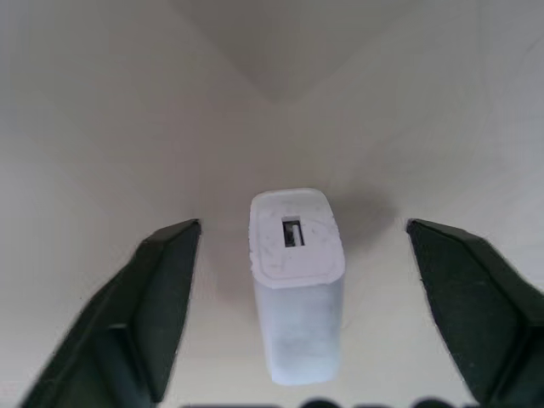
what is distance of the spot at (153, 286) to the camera 6.9 centimetres
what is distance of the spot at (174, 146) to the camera 9.0 centimetres
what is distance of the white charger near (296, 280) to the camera 8.1 centimetres
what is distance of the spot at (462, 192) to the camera 10.4 centimetres
